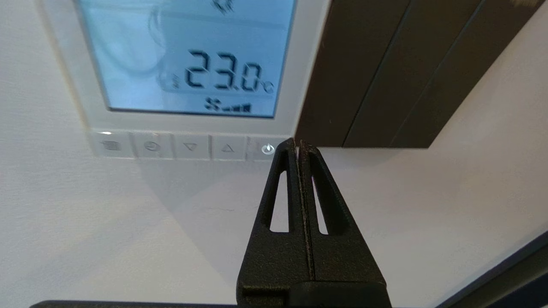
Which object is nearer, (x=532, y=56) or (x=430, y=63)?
(x=430, y=63)

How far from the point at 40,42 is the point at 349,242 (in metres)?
0.124

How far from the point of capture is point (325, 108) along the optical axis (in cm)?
11.5

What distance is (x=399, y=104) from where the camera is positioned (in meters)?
0.121

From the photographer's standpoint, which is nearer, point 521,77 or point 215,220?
point 521,77

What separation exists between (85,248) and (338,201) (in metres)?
0.180

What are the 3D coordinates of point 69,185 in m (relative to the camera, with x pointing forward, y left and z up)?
(0.145, 0.108, -0.014)

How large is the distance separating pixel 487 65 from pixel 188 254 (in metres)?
0.211

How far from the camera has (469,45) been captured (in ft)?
0.347

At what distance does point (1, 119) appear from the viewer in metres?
0.115

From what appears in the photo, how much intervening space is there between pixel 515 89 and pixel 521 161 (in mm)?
67

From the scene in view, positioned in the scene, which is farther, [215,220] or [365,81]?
[215,220]

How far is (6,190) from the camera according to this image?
14.1 cm

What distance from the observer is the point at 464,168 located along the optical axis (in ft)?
0.603

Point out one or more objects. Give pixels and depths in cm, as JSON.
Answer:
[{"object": "power button", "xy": [267, 149], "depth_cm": 12.3}, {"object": "buttons", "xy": [188, 147], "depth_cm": 11.8}]

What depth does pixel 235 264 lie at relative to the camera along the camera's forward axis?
0.745ft

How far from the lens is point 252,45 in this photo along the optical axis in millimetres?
92

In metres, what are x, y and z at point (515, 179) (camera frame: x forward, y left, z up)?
(0.197, -0.172, -0.015)
